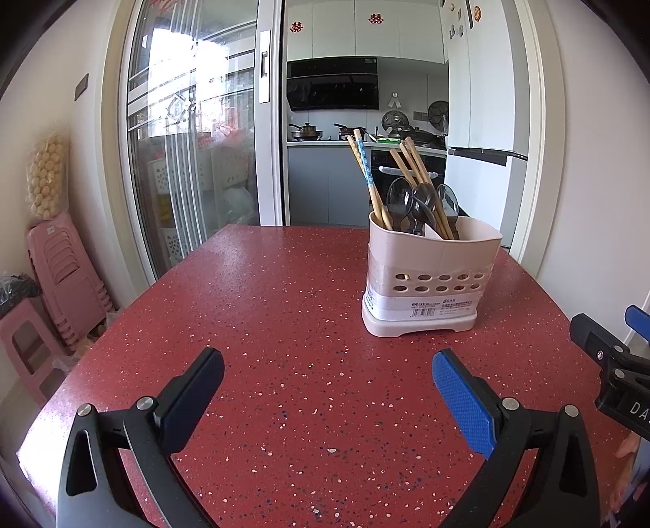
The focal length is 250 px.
From where the picture was taken, the spot at pixel (297,147) is about 72.7 inches away.
As for the spot at pixel (284,374) and the spot at pixel (208,193), the farther away is the spot at pixel (208,193).
The estimated depth of the spot at pixel (290,420) from the camera is 7.7 inches.
Relative to the camera, the spot at pixel (439,428) sits at a depth of 7.1 inches.
The z-distance from the camera to the spot at pixel (191,280) is 16.0 inches.
